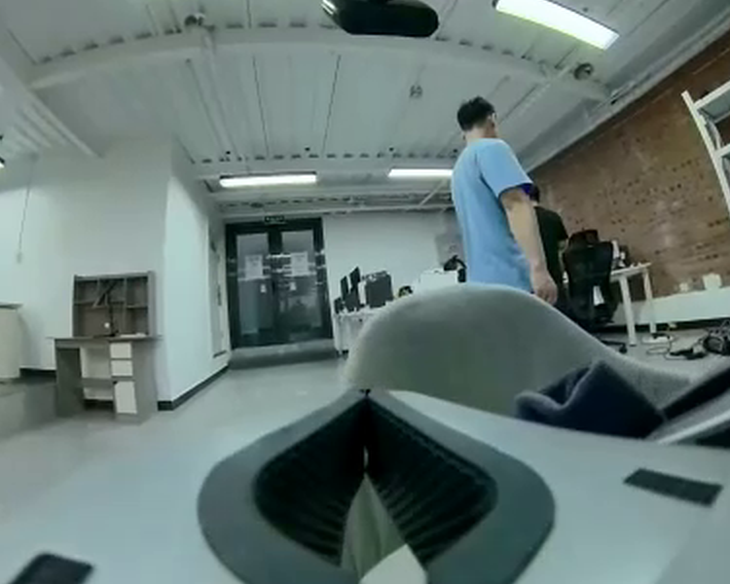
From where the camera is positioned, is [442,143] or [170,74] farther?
[442,143]

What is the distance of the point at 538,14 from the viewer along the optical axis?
1258 mm

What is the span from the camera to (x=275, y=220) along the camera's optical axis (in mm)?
4641

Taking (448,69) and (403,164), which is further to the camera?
(403,164)

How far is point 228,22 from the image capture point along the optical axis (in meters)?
1.453

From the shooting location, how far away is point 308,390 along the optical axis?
3.068 meters

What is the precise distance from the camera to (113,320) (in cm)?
224.0

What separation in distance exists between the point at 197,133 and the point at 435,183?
11.743 feet

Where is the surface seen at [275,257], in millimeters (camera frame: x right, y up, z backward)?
(-1446, 530, -4578)

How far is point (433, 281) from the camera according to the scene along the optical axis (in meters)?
2.150

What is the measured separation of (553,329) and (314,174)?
11.371 ft

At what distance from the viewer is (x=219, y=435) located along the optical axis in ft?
6.182

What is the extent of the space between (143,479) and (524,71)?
410.6 centimetres

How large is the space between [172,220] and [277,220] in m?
2.112

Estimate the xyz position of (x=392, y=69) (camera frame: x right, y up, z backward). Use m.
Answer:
(0.265, 2.043, -2.220)

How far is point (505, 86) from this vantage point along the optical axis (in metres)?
2.532

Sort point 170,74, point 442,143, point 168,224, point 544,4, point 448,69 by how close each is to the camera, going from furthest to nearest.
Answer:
1. point 442,143
2. point 168,224
3. point 448,69
4. point 170,74
5. point 544,4

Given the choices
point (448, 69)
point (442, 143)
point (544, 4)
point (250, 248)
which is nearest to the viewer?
point (544, 4)

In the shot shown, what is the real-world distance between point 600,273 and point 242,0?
3.544 metres

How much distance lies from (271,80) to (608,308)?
3670 mm

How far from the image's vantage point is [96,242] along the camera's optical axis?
2.299 meters

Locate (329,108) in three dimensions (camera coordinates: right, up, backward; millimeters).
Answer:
(-370, 1936, -2696)

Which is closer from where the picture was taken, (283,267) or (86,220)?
(86,220)
